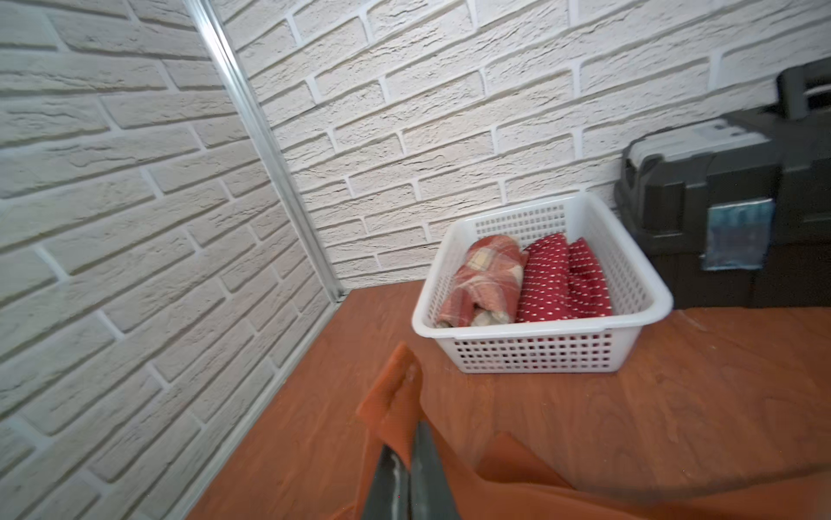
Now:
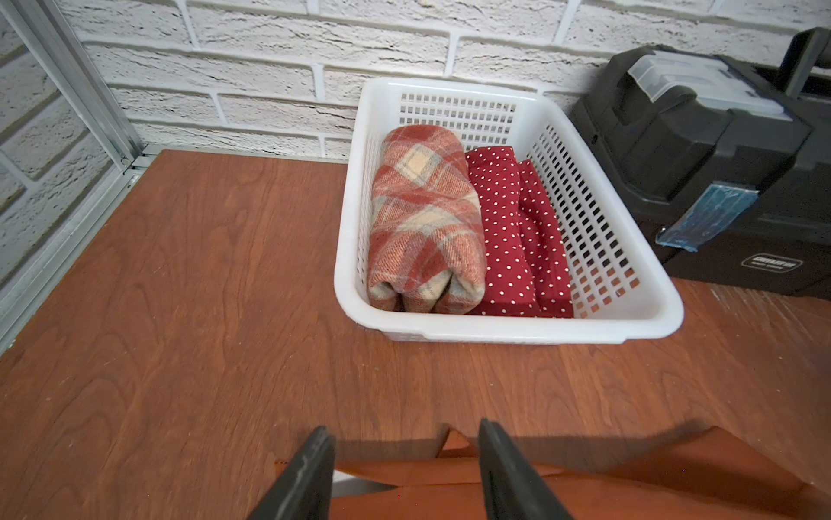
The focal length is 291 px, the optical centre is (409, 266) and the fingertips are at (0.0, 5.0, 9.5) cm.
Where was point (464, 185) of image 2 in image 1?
[511, 264]
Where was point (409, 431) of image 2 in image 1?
[472, 433]
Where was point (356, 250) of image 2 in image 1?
[429, 306]
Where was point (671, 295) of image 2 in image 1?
[659, 290]
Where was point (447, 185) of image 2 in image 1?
[499, 267]
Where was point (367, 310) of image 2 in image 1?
[427, 329]
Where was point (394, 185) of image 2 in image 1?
[463, 274]
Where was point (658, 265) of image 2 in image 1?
[652, 273]
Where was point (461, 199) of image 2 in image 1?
[503, 271]
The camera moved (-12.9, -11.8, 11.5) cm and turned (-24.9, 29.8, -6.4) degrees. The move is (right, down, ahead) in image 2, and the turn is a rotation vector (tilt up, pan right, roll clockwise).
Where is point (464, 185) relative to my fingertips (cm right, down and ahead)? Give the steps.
In image 1: (511, 264)
Lens distortion: small
With the camera's turn undone = (511, 264) rotated by (24.9, -29.8, 6.4) degrees = (362, 132)
Disparity in x = 362 - 464 = -102 px
Pixels from centre = 362 - 409 = -47 px
Depth = (focal length * move right - pixels from centre * move ahead) / disparity = (291 * (-12.9) - (-47) * 11.5) / (-102) = (-3753.9 - (-540.5)) / (-102) = -3213.4 / (-102) = 31.5 cm
Right of the camera ~ 5.9 cm
Down from the camera ~ -8.2 cm
Offset = (right, down, depth) - fingertips = (5.9, -8.2, 31.5) - (0.0, 5.0, 9.5) = (5.9, -13.2, 22.0) cm
Is that point where the fingertips would close? no
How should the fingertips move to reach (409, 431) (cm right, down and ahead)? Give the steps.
In image 1: (472, 433)
Lens distortion: small
With the camera's turn undone = (472, 433) rotated by (24.9, -29.8, 6.4) degrees = (306, 289)
Disparity in y = 289 - 431 = -142 px
Pixels from centre = 289 - 266 = 23 px
Depth = (focal length * move down - pixels from centre * move ahead) / disparity = (291 * (-11.8) - 23 * 11.5) / (-142) = (-3433.8 - 264.5) / (-142) = -3698.3 / (-142) = 26.0 cm
Right of the camera ~ 0.0 cm
Down from the camera ~ 13.7 cm
Offset = (right, down, depth) - fingertips = (0.0, 13.7, 26.0) - (0.0, 5.0, 9.5) = (0.0, 8.7, 16.5) cm
Is that point where the fingertips would close? no
